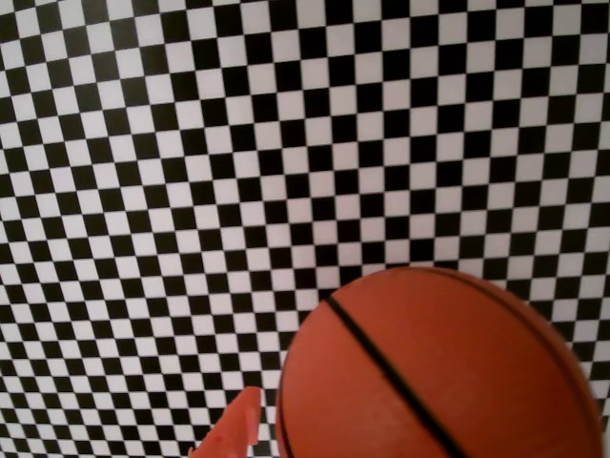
<question>For this image, determine the depth of the point at [586, 119]. [inches] Round it.</question>
<answer>3 inches.</answer>
<question>Which is the far one, the point at [47, 95] or the point at [120, 370]?</question>
<answer>The point at [120, 370] lies farther out.</answer>
<question>Depth estimate for the point at [357, 239], please. [inches] Round it.</question>
<answer>It's 3 inches away.</answer>
<question>What depth would a depth sensor at the camera report for the point at [125, 271] in inches? Round it.</question>
<answer>Roughly 4 inches from the viewpoint.</answer>
